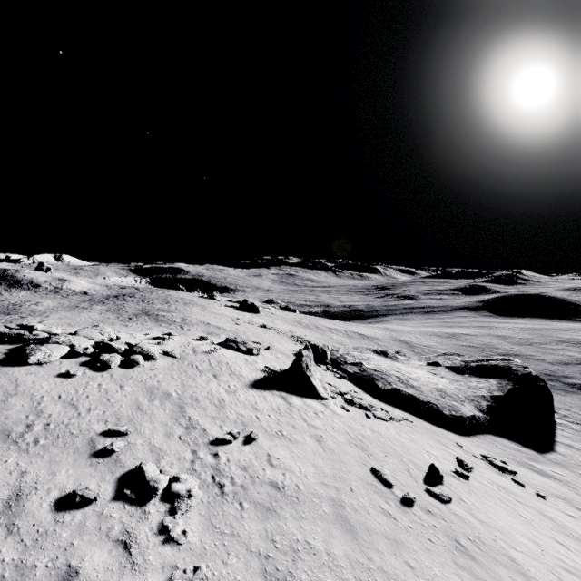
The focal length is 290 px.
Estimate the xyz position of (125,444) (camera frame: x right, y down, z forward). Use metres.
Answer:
(-5.64, 5.27, 9.95)

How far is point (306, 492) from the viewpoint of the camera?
34.0ft

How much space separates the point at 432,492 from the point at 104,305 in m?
50.4

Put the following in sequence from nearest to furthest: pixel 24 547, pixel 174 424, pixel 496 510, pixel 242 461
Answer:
1. pixel 24 547
2. pixel 242 461
3. pixel 174 424
4. pixel 496 510

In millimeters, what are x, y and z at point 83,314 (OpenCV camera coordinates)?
(-26309, 3051, 36844)

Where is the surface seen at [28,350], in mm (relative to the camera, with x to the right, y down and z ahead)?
(-11368, 2620, 12609)

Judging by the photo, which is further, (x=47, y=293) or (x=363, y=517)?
(x=47, y=293)

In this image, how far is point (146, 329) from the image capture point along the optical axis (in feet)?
98.0

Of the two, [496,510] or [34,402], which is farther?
[496,510]

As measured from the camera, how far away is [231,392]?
16.0 metres

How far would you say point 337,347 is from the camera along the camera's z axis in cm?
4922

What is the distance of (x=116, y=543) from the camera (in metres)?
6.98

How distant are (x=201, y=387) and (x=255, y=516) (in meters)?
7.82

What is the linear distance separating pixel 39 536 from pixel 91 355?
9823mm

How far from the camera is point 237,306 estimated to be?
72438 millimetres

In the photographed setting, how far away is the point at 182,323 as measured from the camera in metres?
36.0

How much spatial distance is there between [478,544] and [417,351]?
49.7 m

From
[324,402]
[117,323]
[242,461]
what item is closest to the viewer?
[242,461]

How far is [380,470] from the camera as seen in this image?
1284 centimetres

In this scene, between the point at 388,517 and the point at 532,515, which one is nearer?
the point at 388,517

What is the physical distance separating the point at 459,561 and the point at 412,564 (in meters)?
1.90

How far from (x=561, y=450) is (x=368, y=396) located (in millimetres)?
16272

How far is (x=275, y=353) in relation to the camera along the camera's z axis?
30.0 m
